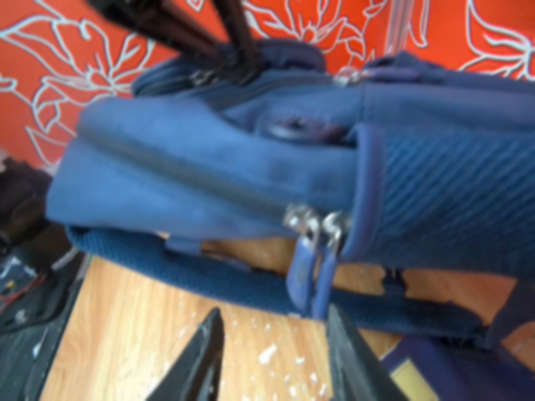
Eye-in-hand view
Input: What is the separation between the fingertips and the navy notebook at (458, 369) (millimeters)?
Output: Roughly 216 mm
